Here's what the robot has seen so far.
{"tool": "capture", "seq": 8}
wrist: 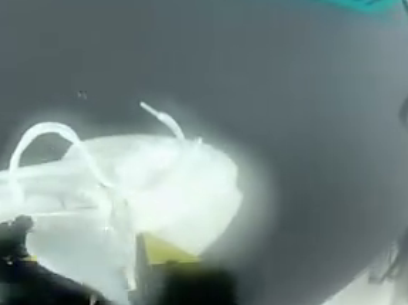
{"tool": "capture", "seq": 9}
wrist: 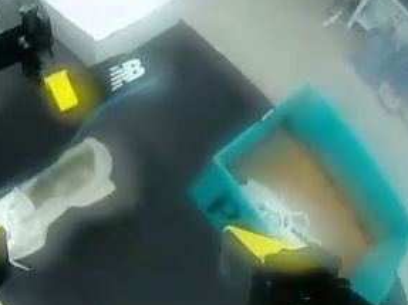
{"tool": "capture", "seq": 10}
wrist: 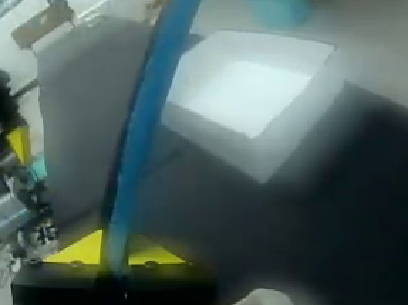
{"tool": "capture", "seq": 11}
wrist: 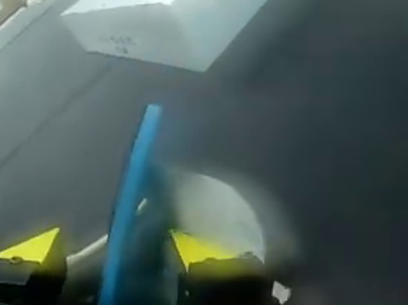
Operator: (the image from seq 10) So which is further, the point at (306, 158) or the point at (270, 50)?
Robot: point at (270, 50)
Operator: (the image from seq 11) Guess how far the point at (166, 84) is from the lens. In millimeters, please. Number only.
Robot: 383
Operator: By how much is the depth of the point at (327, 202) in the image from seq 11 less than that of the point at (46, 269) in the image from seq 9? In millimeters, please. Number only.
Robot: 231
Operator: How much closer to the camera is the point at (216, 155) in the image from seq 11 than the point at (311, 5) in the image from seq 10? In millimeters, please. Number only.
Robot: 2369
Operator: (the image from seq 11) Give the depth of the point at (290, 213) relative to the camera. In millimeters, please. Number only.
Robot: 218
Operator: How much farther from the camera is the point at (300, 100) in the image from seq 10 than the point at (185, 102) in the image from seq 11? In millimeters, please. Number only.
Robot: 143
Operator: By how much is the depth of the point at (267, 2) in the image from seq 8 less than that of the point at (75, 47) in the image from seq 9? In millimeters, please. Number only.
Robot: 311
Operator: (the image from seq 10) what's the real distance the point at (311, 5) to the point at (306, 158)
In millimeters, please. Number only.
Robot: 2762
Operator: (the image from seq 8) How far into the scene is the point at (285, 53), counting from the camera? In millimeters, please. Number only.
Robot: 307
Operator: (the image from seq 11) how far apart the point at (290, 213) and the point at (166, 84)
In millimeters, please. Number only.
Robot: 242
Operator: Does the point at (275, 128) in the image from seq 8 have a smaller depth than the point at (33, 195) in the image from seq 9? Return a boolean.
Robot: True
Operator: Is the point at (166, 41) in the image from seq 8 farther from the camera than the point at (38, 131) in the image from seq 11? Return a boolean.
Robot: False
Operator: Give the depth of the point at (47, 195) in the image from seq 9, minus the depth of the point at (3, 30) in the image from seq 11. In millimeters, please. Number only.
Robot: -1402
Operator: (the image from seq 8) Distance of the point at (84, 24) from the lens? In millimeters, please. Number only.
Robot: 207
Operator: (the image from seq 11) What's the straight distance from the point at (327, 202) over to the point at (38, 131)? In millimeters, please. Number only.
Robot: 458
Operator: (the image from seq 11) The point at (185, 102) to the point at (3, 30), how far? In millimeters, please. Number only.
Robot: 2314
